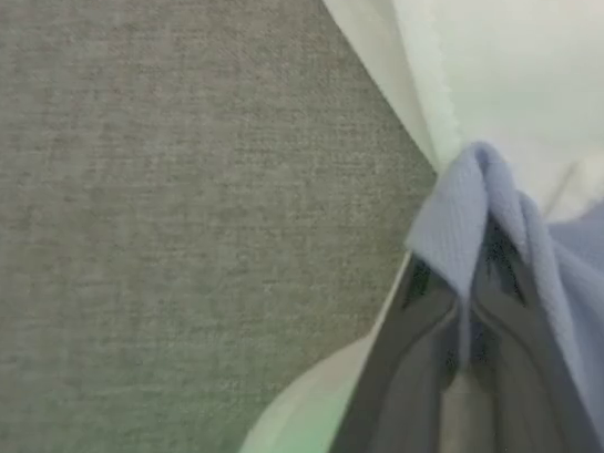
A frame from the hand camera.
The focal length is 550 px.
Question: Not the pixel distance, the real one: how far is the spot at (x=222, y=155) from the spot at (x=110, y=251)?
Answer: 0.025 metres

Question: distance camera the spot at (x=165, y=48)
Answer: 0.114 metres

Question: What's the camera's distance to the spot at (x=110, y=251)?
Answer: 0.105 metres

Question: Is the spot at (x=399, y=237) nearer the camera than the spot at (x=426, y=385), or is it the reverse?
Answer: the spot at (x=426, y=385)

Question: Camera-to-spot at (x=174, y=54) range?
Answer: 0.113 metres

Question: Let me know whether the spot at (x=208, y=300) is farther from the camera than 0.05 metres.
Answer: yes

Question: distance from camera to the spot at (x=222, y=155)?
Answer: 0.105 metres

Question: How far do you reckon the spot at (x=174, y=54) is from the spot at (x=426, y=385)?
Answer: 0.079 metres

